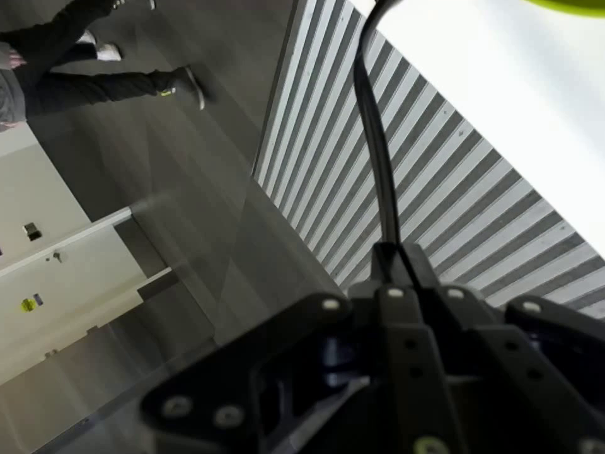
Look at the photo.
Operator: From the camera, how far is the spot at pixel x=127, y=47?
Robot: 2849 millimetres
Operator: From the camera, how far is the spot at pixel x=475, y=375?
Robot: 98 millimetres
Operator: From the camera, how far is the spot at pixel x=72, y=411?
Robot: 4349 millimetres
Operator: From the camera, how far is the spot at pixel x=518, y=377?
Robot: 86 millimetres
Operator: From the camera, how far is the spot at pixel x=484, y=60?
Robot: 309 millimetres
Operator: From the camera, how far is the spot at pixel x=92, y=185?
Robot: 5218 millimetres
